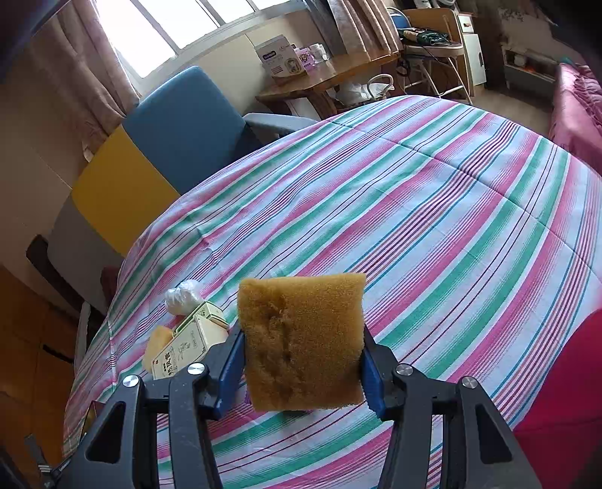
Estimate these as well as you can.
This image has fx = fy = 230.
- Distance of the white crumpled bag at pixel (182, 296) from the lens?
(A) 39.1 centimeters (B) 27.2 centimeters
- (B)
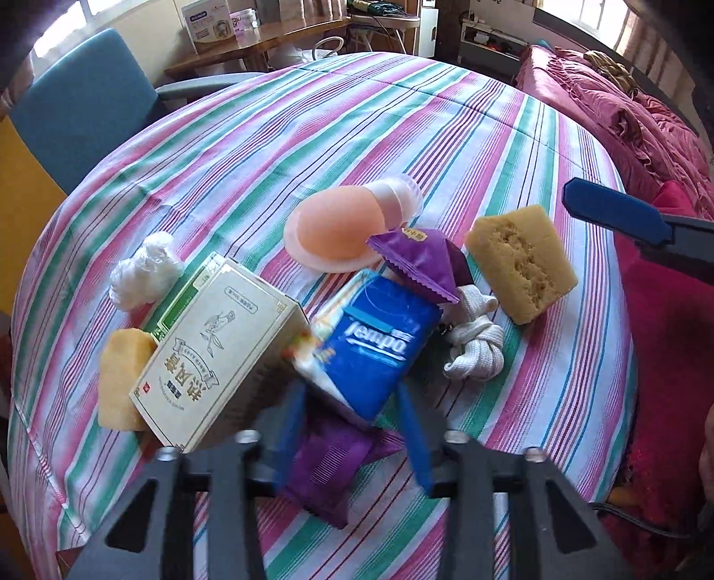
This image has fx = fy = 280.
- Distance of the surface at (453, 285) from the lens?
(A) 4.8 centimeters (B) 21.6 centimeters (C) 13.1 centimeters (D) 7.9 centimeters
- (C)
